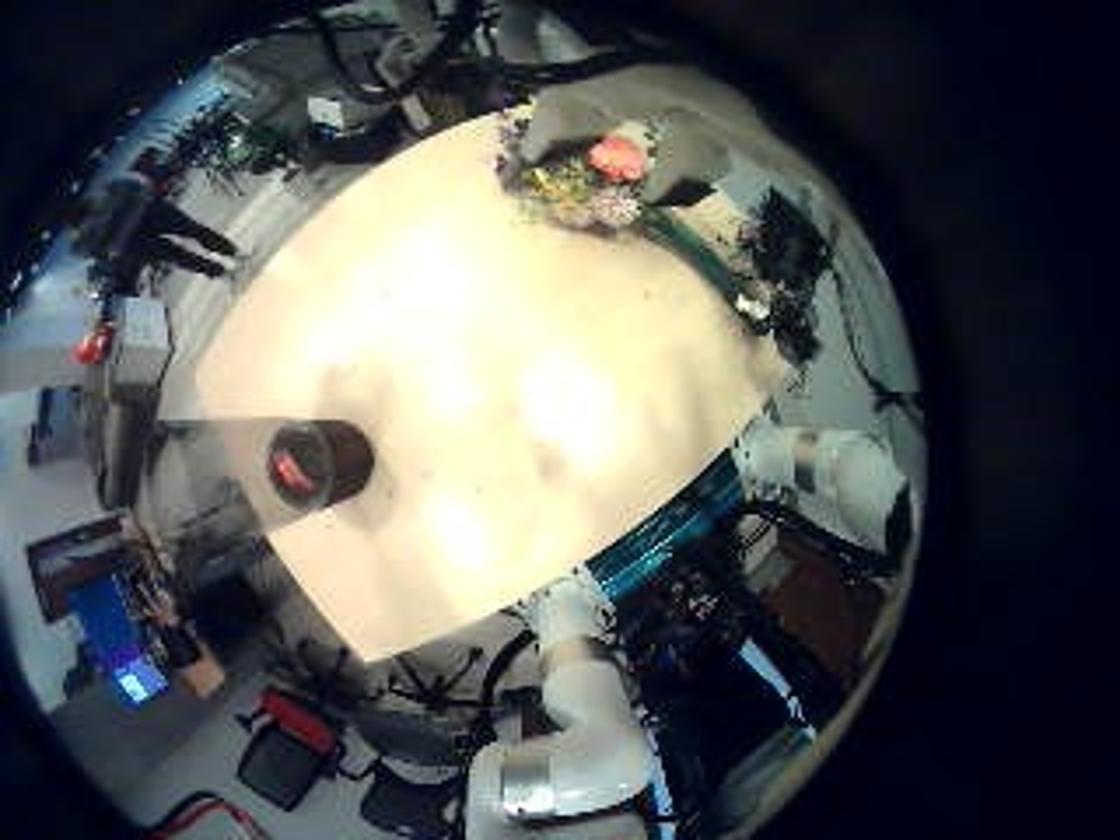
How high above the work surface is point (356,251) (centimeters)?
Its height is 0.0 cm.
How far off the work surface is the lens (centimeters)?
It's 34.0 cm up.
